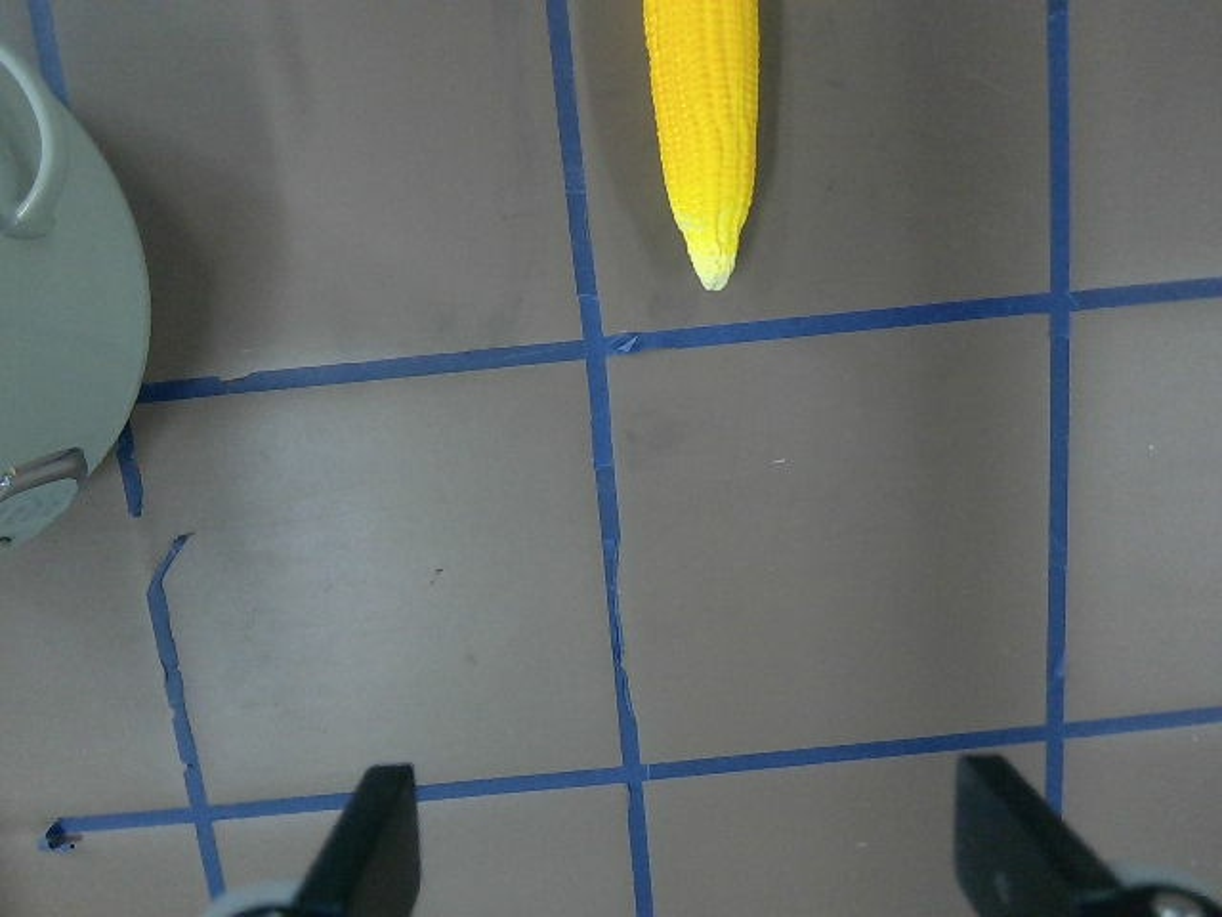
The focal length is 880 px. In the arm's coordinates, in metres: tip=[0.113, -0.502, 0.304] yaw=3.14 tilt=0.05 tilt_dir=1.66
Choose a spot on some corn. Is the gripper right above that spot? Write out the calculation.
Corn: pixel (701, 42)
Going straight down, the gripper lands at: (637, 487)
Gap right in the picture: about 0.029 m
Gap up in the picture: about 0.202 m
Picture right, in the arm's axes = (cos(yaw), sin(yaw)) = (cos(3.14), sin(3.14)) = (-1.000, 0.002)
Picture up, in the arm's axes = (-sin(yaw), cos(yaw)) = (-0.002, -1.000)
Move = gap right * picture right + gap up * picture up = 0.029 * (-1.000, 0.002) + 0.202 * (-0.002, -1.000) = (-0.029, -0.202) m
Target = tip + move = (0.113, -0.502) + (-0.029, -0.202) = (0.084, -0.704) m
Distance to move = sqrt((-0.029)^2 + (-0.202)^2) = 0.204 m
Lined up (within 0.02 m)? 0.204 >= 0.02, so no
